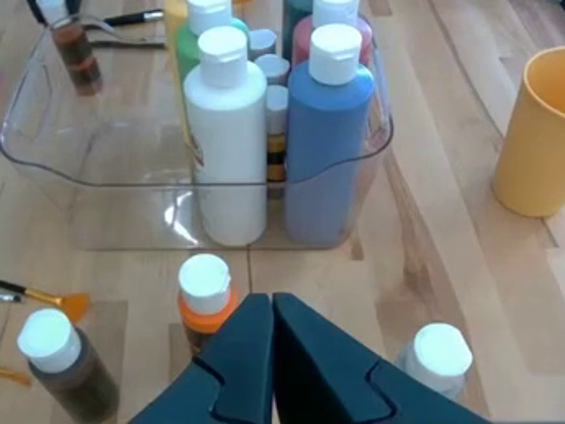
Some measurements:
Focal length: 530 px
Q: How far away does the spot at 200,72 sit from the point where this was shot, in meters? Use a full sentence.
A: In camera coordinates, the spot at 200,72 has a depth of 0.304m.
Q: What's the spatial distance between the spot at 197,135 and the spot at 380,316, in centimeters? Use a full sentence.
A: The straight-line distance between the spot at 197,135 and the spot at 380,316 is 17.8cm.
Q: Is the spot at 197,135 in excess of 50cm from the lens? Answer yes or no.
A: no
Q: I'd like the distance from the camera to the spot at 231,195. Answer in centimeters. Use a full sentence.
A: The range from the camera to the spot at 231,195 is 34.5cm.
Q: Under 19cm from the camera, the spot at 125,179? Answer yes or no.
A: no
